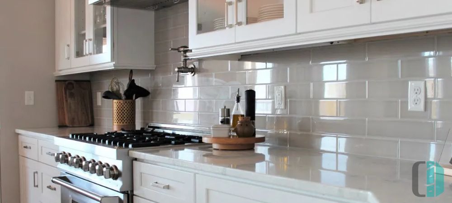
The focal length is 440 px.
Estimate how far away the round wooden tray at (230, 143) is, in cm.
208.6
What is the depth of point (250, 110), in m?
2.223
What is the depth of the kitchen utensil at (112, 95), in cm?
320.9
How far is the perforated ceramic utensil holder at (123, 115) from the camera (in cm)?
319.1
